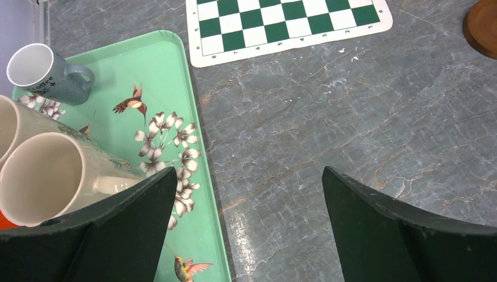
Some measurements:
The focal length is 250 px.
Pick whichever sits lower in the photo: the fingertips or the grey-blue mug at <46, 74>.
the fingertips
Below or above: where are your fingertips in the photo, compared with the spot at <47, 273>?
above
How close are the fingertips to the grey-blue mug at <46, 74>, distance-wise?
352 mm
